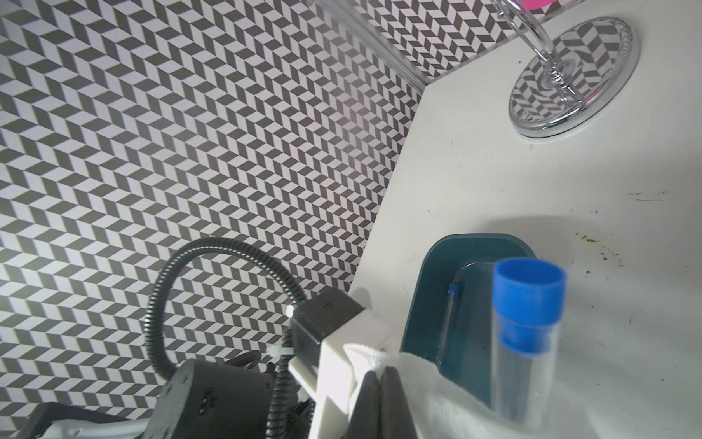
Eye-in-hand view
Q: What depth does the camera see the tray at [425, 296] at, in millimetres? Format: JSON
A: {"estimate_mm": 351}
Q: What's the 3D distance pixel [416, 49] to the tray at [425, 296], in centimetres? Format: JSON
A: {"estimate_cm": 55.9}
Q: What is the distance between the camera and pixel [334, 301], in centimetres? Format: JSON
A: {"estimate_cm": 13.4}
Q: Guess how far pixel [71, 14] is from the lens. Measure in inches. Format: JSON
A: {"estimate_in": 18.0}
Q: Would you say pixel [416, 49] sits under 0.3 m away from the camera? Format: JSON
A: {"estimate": false}
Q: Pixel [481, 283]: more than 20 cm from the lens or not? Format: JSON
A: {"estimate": true}
